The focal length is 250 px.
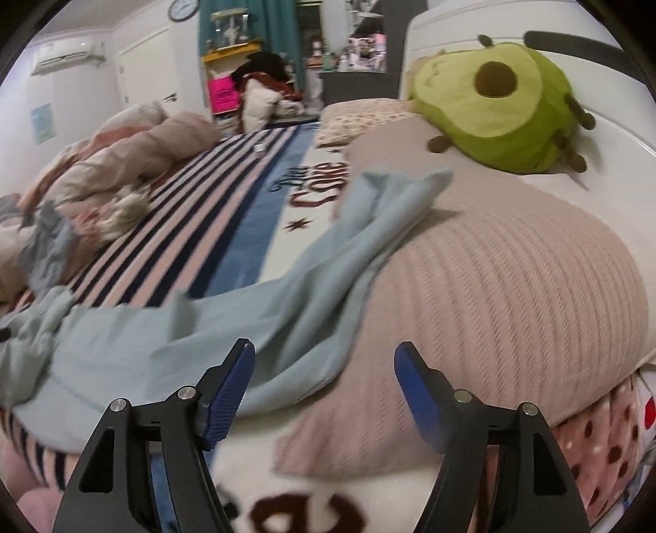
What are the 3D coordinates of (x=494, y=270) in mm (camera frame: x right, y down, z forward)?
(113, -5, 138)

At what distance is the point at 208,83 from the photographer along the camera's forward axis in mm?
1829

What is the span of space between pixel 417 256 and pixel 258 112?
6.093ft

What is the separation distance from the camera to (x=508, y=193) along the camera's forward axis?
0.745 ft

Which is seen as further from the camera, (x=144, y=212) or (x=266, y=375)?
(x=144, y=212)

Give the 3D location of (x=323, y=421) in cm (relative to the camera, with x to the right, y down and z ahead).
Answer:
(0.1, 9.2, 14.5)

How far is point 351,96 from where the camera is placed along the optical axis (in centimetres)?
105.6

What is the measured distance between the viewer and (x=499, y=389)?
10.3cm

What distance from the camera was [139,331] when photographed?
23.7cm

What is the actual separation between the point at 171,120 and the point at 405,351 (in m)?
1.075

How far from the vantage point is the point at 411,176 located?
30.6 centimetres

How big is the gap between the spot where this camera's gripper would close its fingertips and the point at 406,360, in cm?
4.8

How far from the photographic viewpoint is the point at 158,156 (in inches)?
26.64

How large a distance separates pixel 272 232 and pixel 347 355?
25.4 cm

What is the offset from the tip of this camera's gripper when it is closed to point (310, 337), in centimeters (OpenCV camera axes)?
(-1.0, 0.6, 5.0)

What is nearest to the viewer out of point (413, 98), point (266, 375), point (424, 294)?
point (424, 294)

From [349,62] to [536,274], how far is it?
1445mm

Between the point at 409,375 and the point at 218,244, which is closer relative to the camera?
the point at 409,375

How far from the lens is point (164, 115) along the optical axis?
2.442 ft

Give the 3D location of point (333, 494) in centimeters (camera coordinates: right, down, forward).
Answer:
(0.8, 14.3, 12.2)

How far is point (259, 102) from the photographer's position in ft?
4.754

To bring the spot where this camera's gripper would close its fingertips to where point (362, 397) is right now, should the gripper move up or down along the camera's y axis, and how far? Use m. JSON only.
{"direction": "down", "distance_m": 0.033}

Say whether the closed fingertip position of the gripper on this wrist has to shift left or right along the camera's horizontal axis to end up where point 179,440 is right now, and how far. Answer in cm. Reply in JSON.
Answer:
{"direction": "left", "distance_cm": 4.0}

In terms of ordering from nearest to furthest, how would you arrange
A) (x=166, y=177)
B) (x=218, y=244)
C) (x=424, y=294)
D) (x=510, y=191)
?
(x=424, y=294), (x=510, y=191), (x=218, y=244), (x=166, y=177)

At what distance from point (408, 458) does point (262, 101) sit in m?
1.970

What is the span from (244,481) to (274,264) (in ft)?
0.799
